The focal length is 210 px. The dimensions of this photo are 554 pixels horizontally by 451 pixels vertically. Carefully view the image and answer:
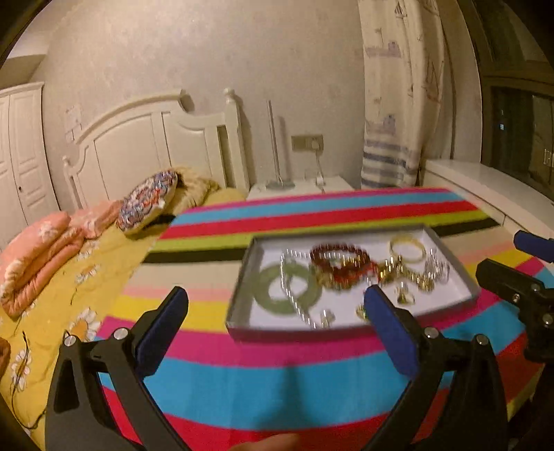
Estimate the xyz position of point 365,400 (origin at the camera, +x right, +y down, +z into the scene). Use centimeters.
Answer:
(7.7, 14.8, 12.7)

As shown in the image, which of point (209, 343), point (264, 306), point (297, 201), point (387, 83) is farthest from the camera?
point (387, 83)

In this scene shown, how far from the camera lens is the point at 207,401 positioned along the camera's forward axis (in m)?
0.141

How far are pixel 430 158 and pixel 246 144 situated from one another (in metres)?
0.933

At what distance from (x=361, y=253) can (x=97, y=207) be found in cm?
163.4

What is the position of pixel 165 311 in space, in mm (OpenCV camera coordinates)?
(-51, 38, 83)

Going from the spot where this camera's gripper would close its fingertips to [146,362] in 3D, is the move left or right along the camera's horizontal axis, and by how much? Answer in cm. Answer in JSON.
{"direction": "left", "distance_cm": 5.0}

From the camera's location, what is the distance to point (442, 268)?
0.224m

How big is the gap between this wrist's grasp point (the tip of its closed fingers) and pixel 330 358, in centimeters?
11.4

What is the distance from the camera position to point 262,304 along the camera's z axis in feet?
0.775

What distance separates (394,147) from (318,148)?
1.507ft

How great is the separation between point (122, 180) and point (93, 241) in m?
0.523

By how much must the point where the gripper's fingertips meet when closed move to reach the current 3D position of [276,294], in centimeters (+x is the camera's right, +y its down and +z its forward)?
(0.0, 4.8, 13.0)

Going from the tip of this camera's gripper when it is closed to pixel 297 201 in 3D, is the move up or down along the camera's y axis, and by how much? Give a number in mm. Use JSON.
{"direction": "up", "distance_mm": 100}

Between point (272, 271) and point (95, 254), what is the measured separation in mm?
965

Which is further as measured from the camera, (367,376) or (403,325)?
(367,376)

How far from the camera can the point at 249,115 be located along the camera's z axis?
105.0 cm

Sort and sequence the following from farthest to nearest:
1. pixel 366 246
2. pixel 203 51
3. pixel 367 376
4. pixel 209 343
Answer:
1. pixel 203 51
2. pixel 366 246
3. pixel 209 343
4. pixel 367 376

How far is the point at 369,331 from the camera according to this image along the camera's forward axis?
17.9 centimetres

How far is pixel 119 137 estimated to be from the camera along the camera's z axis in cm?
102.5

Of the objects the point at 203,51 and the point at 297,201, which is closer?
the point at 297,201

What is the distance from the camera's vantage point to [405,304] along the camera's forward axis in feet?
0.687

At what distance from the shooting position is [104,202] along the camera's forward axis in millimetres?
1188

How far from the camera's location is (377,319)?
0.094 meters

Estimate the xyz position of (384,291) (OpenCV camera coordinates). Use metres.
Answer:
(0.135, 0.078, 0.234)

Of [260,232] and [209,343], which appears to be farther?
[260,232]

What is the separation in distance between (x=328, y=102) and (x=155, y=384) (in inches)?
50.30
